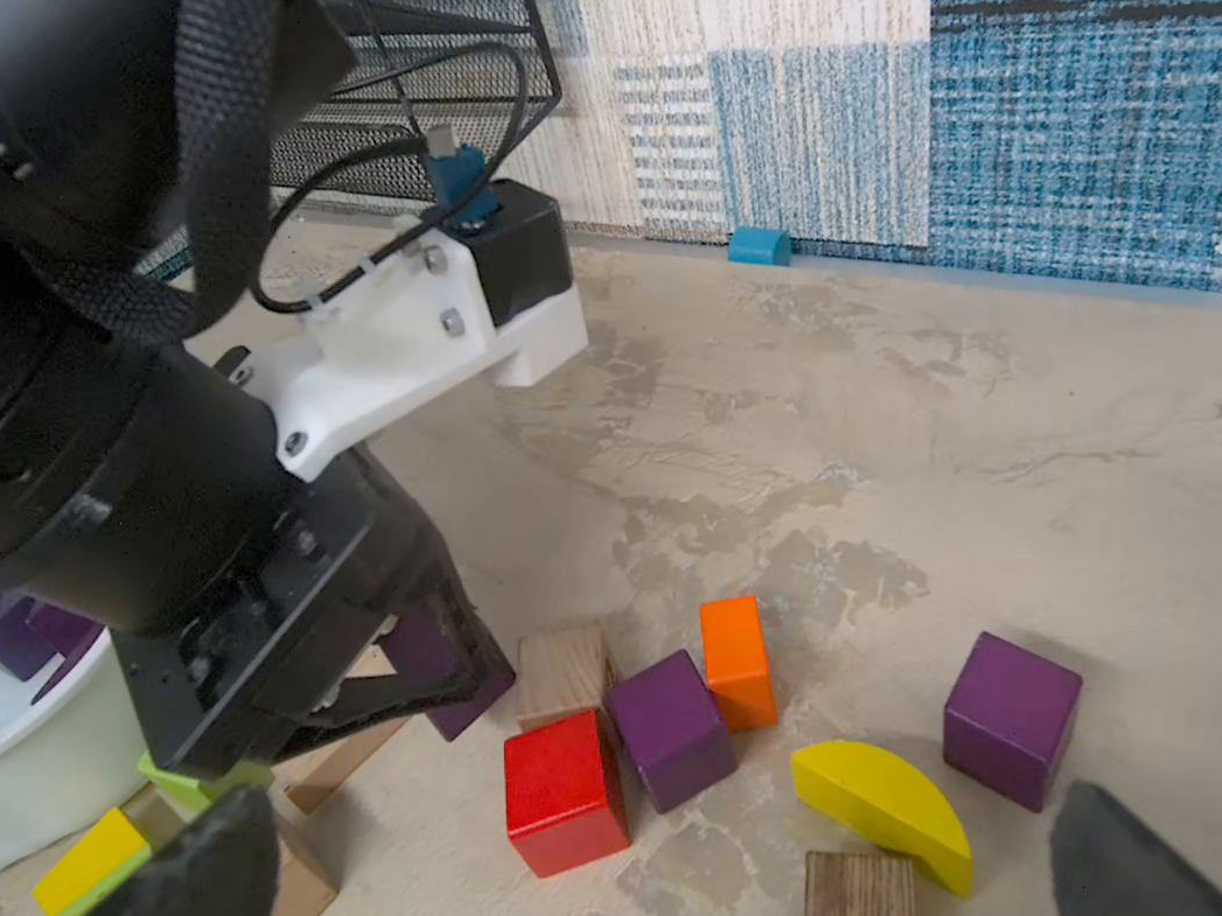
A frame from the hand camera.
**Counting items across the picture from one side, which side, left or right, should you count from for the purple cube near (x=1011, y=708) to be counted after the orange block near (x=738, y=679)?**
left

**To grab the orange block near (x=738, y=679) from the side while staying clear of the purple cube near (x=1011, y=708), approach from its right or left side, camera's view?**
left

